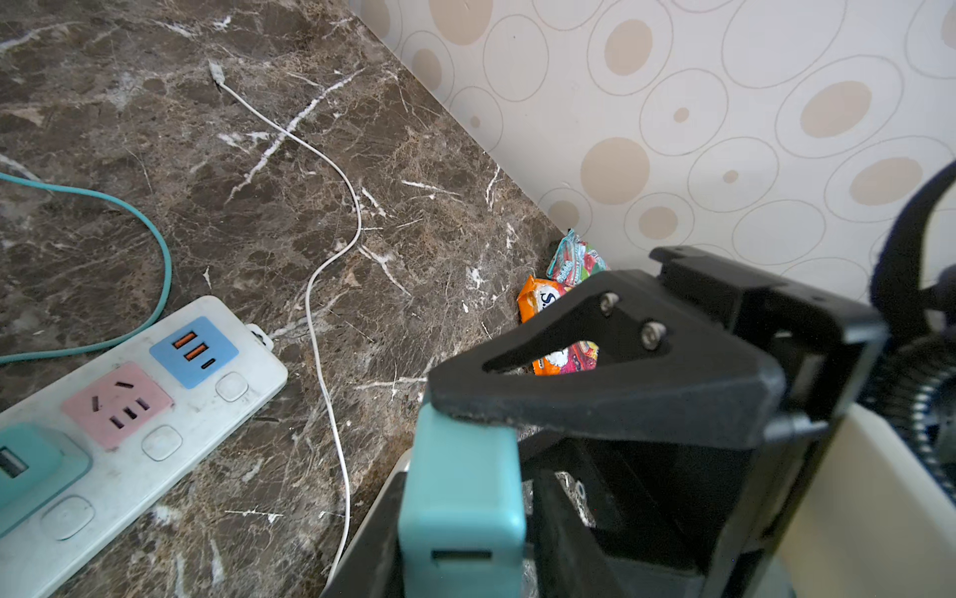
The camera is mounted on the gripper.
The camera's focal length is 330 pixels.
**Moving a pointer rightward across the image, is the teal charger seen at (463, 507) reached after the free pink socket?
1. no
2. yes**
2

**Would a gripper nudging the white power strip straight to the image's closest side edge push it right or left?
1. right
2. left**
2

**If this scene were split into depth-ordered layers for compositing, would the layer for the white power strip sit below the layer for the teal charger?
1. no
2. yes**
2

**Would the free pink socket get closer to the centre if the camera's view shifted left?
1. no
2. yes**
2

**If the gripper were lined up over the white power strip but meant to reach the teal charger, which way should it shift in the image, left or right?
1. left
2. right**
2

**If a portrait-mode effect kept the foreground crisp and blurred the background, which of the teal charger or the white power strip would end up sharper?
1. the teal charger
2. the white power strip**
1

